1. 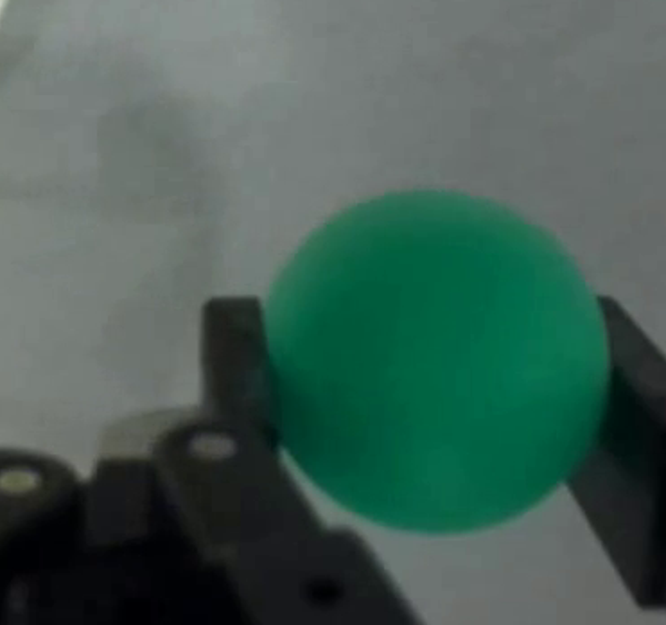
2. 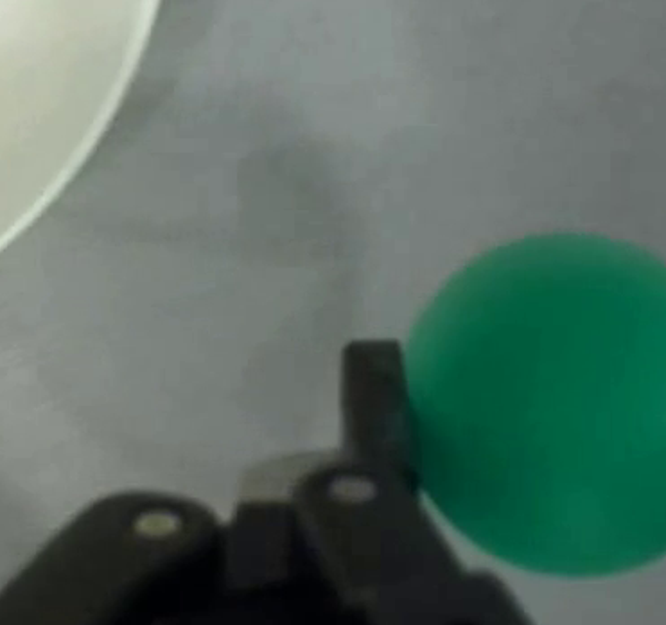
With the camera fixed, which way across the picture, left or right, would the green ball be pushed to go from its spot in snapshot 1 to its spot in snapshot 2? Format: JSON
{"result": "right"}
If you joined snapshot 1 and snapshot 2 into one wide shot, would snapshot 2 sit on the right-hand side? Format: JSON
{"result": "no"}
